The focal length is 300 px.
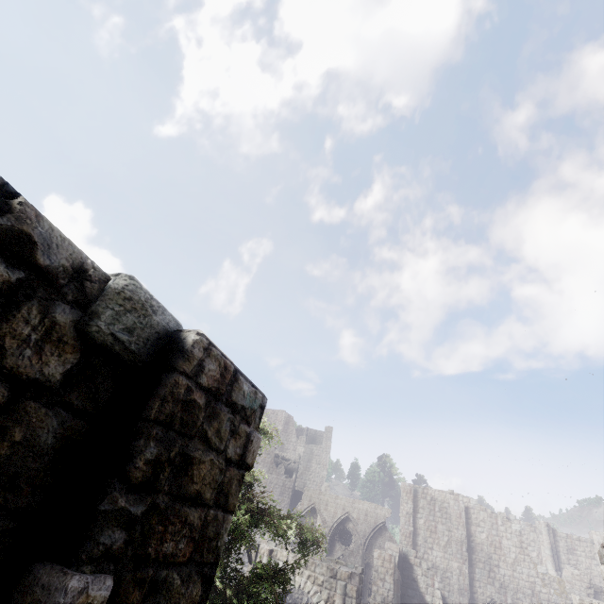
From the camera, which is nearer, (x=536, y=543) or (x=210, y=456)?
(x=210, y=456)

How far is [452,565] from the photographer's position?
96.4 feet

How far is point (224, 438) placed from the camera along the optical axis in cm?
243

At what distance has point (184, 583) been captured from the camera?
6.59 ft

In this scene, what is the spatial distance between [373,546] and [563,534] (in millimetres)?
22374

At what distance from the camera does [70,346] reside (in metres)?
1.68

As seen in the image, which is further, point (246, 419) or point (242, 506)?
point (242, 506)

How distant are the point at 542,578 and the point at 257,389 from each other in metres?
40.3

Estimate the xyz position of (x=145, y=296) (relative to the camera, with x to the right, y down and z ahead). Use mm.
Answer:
(-1064, -35, 2057)

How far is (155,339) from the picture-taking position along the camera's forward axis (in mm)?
2131

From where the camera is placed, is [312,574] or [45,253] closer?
[45,253]

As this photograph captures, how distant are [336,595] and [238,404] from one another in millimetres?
20099

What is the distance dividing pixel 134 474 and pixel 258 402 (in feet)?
4.44

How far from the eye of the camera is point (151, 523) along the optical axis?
5.83 feet

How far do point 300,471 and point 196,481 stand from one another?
61.0 m

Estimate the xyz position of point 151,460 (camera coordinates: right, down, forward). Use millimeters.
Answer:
(-888, 933, 1782)

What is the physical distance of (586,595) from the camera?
83.1 ft

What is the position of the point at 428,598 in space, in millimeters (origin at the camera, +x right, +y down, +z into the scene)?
(9142, 21376, 21750)

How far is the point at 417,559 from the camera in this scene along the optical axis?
23250 millimetres

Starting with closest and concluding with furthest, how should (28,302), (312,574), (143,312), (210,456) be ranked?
(28,302)
(143,312)
(210,456)
(312,574)

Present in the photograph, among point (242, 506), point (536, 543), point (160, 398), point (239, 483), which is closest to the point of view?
point (160, 398)

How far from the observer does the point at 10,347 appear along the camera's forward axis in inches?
56.6

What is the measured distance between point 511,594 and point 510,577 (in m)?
1.17
